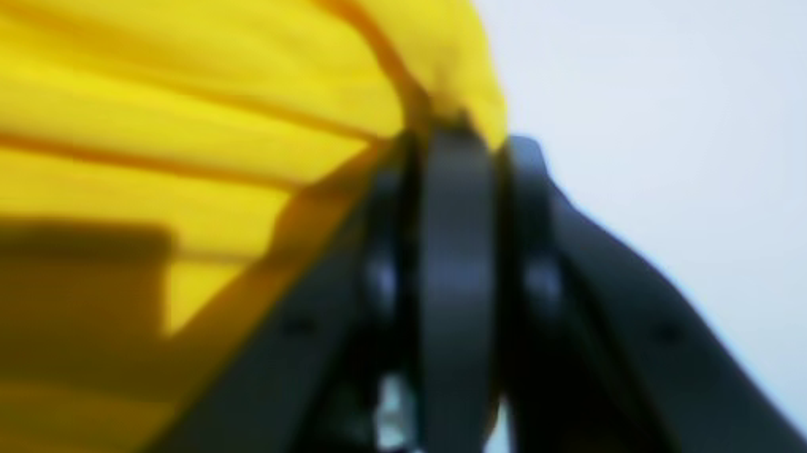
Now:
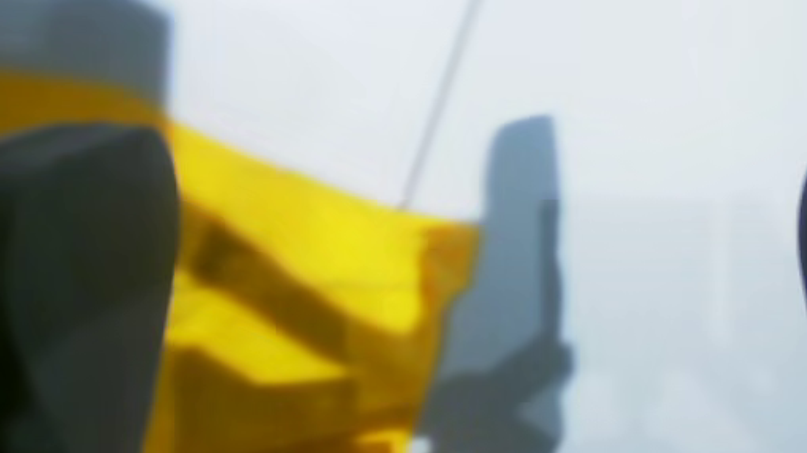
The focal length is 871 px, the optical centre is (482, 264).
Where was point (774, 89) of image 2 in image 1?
out of view
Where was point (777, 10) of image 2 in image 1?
out of view
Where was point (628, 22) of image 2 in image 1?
out of view
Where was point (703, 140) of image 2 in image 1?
out of view
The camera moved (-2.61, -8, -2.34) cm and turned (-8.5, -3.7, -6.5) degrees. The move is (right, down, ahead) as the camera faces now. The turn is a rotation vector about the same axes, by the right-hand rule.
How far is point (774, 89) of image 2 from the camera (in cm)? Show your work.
Match in image 1: out of view, so can't triangulate
Depth by eye: about 20.1 cm
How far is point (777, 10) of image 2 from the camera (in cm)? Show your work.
Match in image 1: out of view, so can't triangulate
Depth by eye: about 19.4 cm
